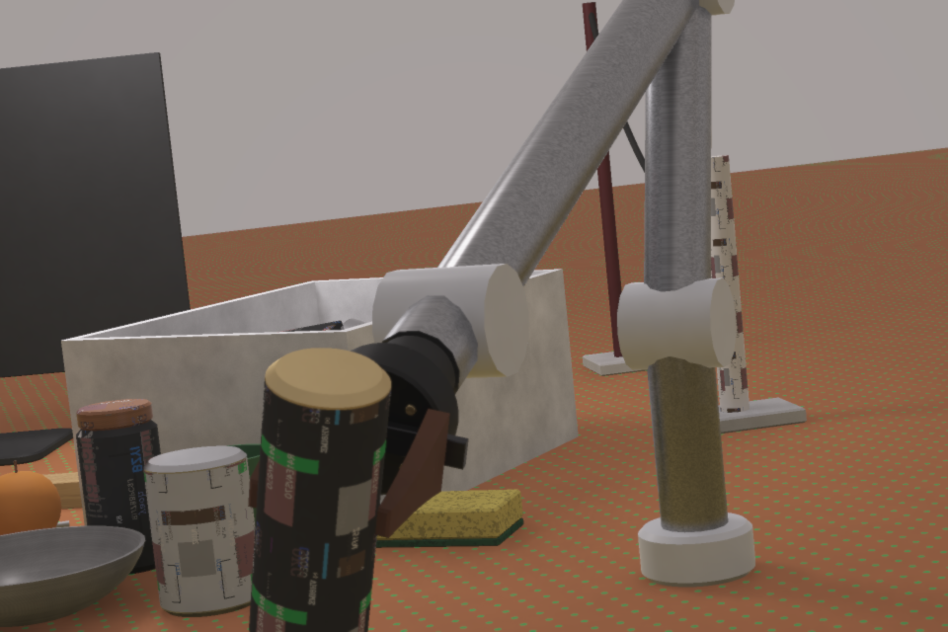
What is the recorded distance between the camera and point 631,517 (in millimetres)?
1451

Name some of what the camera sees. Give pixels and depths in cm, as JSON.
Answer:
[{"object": "jar", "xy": [118, 467], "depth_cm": 141.4}, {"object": "can", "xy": [201, 529], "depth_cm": 127.2}]

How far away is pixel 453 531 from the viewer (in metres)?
1.41

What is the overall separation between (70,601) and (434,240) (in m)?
3.48

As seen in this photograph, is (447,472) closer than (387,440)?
No

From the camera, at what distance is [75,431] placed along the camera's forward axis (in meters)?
1.61

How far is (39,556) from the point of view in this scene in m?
1.42

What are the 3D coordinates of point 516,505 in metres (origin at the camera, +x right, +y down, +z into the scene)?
(0.034, 0.151, 1.448)

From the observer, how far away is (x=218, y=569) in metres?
1.28

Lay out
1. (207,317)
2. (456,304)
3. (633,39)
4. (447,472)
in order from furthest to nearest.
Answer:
1. (207,317)
2. (447,472)
3. (633,39)
4. (456,304)

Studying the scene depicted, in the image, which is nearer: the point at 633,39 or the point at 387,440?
the point at 387,440

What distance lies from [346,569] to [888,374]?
4.368 ft

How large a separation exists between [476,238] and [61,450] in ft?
3.78

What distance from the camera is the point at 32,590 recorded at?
4.133ft

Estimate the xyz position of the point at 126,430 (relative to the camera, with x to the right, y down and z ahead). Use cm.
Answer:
(-27.2, 8.9, 141.7)

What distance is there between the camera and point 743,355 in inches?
70.17

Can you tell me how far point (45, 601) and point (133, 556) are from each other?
76mm

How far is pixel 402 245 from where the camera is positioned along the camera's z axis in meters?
4.68
